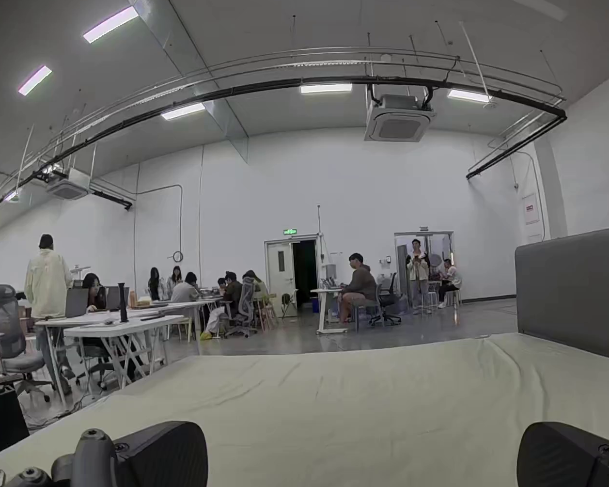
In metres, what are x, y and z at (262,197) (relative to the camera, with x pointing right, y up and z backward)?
(-1.173, 1.260, -7.587)

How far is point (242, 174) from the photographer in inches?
305.22

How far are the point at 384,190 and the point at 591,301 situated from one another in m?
6.87

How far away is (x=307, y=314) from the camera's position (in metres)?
7.07

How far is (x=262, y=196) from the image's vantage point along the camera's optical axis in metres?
7.59

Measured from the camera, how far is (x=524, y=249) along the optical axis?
1.15 metres

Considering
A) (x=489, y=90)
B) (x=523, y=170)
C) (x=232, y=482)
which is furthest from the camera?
(x=523, y=170)

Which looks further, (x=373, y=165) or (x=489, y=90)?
(x=373, y=165)

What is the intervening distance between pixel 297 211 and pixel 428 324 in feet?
14.76

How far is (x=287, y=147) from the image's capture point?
772.2cm

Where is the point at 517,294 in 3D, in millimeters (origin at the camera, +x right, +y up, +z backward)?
(1180, -252, -1202)

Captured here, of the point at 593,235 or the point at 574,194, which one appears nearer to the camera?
the point at 593,235

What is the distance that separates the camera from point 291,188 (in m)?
7.53

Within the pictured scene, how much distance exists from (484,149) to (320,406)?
352.60 inches

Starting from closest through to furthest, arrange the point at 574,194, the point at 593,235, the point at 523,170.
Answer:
the point at 593,235 < the point at 574,194 < the point at 523,170

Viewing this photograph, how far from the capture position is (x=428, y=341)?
3.21 meters

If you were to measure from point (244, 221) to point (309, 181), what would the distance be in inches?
80.90

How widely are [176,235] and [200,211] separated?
983 mm

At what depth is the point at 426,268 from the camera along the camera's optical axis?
618.8 centimetres

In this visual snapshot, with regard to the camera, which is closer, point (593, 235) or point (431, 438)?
point (431, 438)

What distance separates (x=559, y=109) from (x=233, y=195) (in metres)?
7.88

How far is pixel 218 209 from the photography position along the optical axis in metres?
7.68

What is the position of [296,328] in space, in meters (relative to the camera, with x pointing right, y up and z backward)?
(-0.192, -1.663, -5.271)
